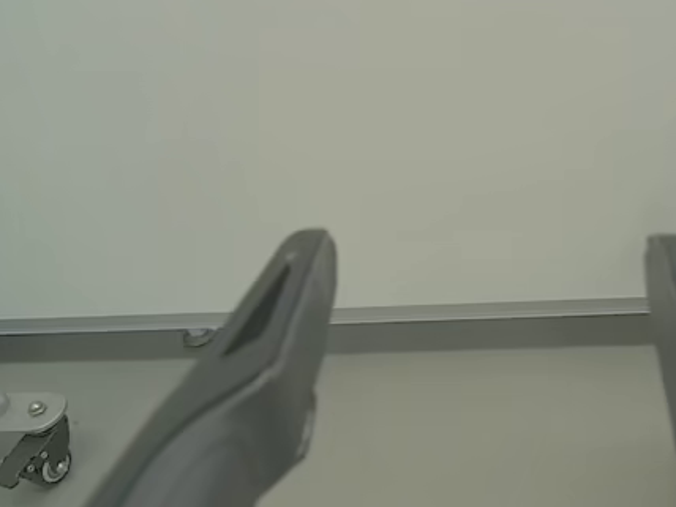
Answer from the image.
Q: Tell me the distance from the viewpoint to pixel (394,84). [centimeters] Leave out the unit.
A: 62.9
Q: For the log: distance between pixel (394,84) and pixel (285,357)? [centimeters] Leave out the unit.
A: 56.1
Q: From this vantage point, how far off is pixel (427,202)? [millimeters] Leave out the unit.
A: 690
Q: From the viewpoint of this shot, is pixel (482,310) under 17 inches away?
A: no
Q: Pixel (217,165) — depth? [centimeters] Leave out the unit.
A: 70.7
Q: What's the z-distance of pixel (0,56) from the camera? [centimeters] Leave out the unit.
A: 68.3
